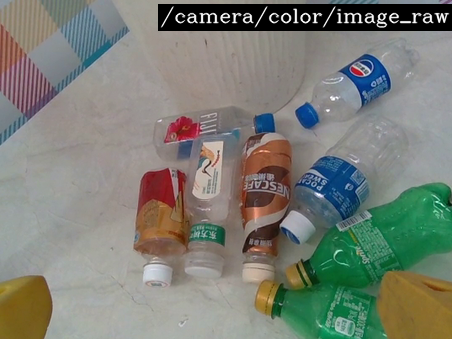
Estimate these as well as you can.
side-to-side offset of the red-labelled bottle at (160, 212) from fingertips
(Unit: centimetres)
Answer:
left by 5.5 cm
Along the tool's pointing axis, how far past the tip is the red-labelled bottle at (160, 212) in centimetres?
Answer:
about 23.6 cm
